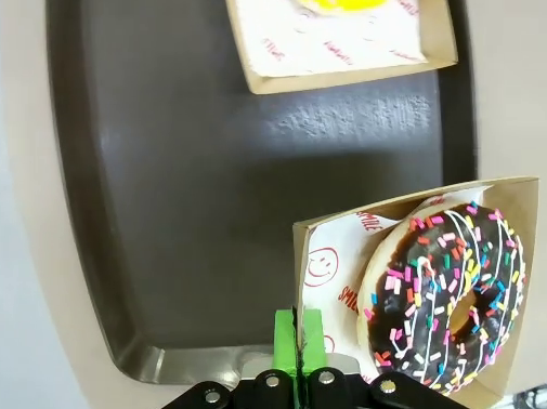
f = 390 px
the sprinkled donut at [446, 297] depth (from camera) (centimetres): 14.8
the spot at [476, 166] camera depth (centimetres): 24.3
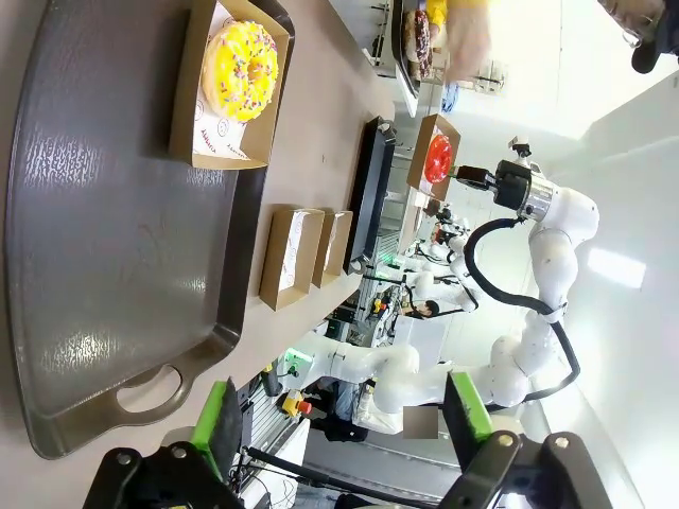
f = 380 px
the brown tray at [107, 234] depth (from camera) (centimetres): 24.4
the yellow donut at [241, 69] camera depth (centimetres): 28.1
